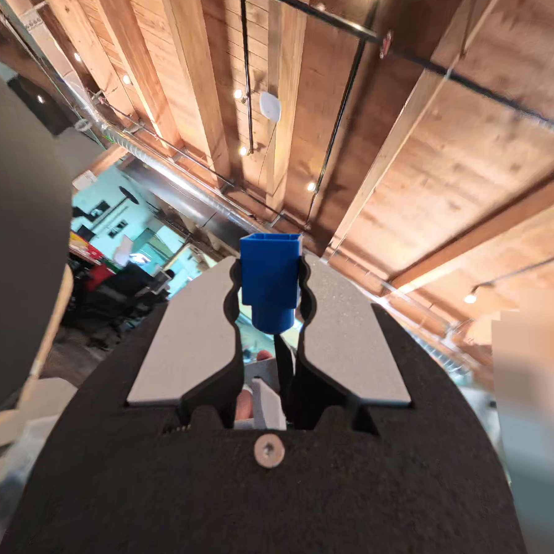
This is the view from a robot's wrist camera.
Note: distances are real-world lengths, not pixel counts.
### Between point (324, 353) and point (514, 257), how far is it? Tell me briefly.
Estimated: 3.64 meters.

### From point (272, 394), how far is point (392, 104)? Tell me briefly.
Estimated: 2.82 meters.

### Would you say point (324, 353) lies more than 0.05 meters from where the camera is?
Yes.

